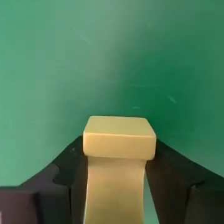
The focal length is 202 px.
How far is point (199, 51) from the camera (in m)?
0.087
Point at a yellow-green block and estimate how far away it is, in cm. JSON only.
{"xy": [119, 140], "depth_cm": 8.2}
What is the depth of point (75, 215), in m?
0.072
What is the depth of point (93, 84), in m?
0.098
